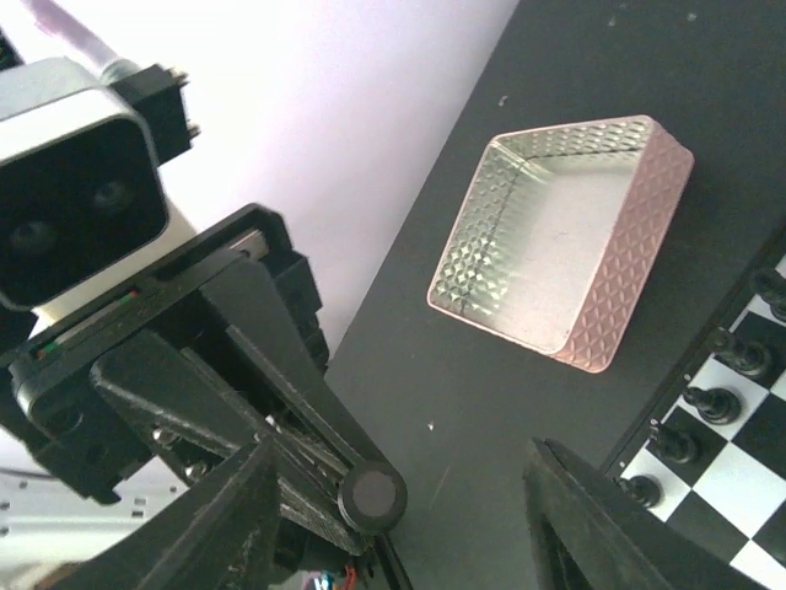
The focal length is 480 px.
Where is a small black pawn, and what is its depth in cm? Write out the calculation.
Pixel: (719, 406)
Edges: (711, 423), (712, 388)
Size in the image = √((712 − 711)² + (423 − 388)²) = 35 px
True size ≈ 1.8 cm
Distance from the camera = focal length × true size ÷ size in the image = 480 × 1.8 ÷ 35 = 24.7 cm
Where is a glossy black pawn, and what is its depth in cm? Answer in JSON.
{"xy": [768, 283], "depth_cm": 21.8}
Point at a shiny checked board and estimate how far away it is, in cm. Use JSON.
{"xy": [705, 470], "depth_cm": 24.7}
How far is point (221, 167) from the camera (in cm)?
61.6
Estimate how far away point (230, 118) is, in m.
0.60
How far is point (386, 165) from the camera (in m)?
0.69
